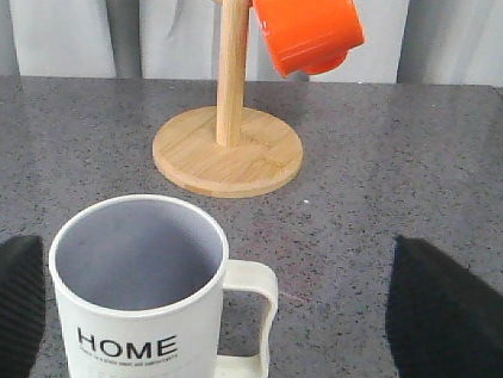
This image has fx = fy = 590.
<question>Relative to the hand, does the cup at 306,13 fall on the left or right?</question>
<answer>right</answer>
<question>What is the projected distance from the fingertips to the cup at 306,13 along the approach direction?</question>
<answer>about 32.8 centimetres</answer>
